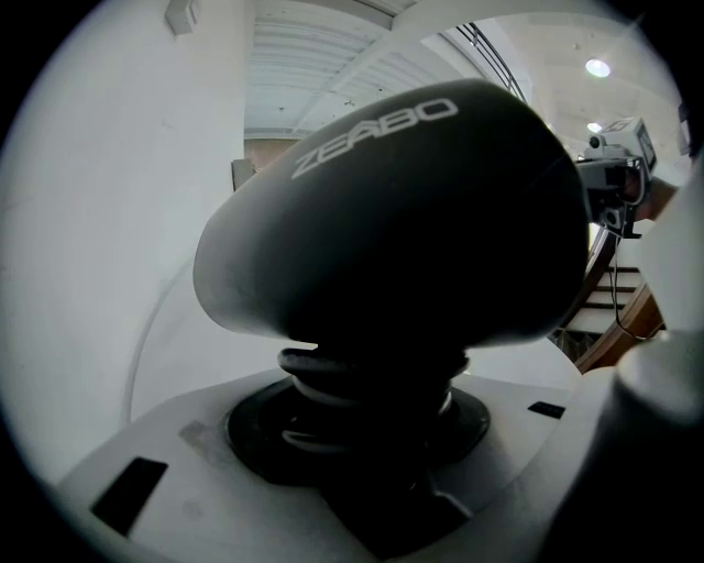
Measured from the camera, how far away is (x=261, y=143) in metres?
3.55

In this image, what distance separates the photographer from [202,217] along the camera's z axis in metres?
0.40

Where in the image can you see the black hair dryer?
[395,209]

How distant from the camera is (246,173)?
0.91 metres
